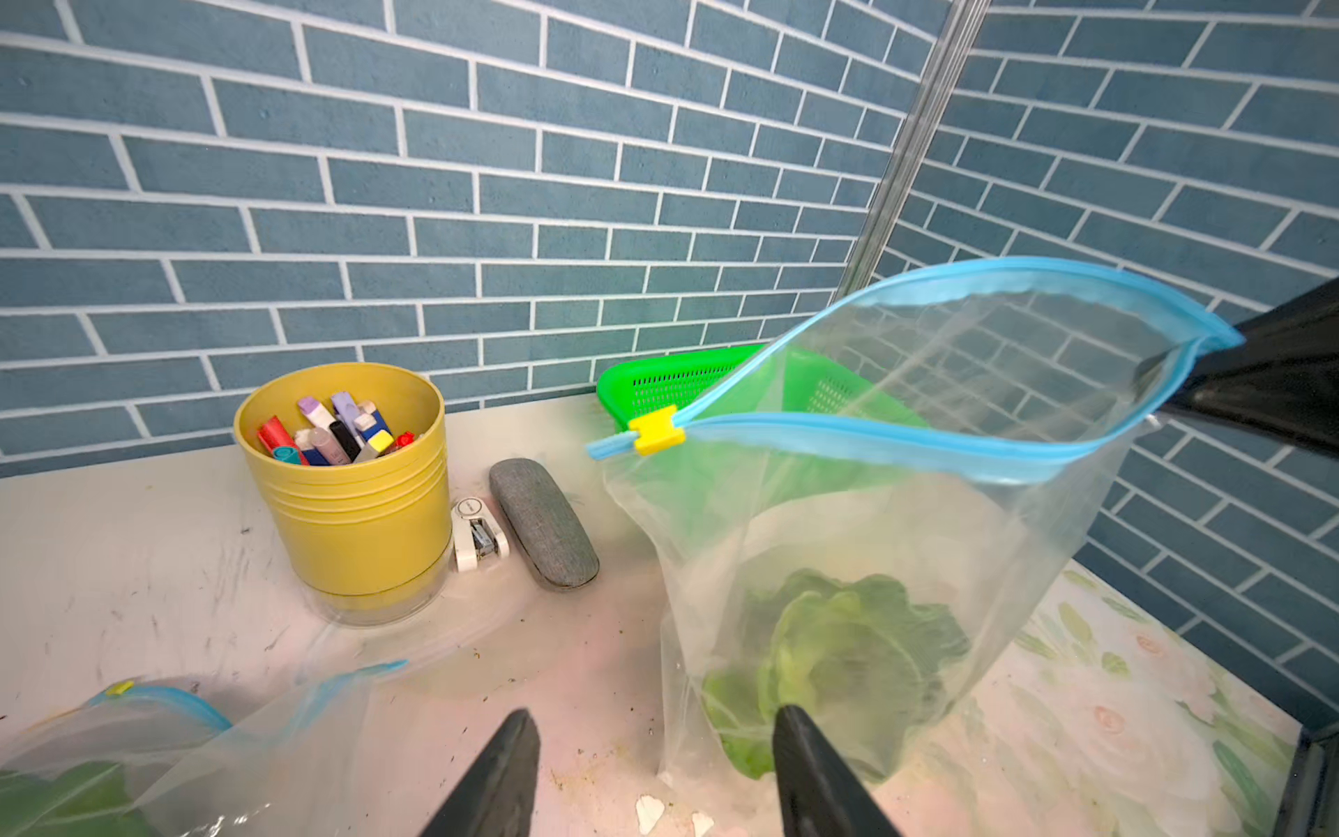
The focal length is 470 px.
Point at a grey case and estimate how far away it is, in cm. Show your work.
Position in the image: (532, 501)
Opposite edges: (516, 537), (571, 506)
Size in the image = sqrt((571 - 516)^2 + (537 - 506)^2) = 63 px
Real size: about 5.6 cm
Distance from the camera = focal length * real size / size in the image = 470 * 5.6 / 63 = 41.8 cm
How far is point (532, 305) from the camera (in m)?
0.569
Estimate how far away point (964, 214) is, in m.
0.693
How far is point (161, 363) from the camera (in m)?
0.410
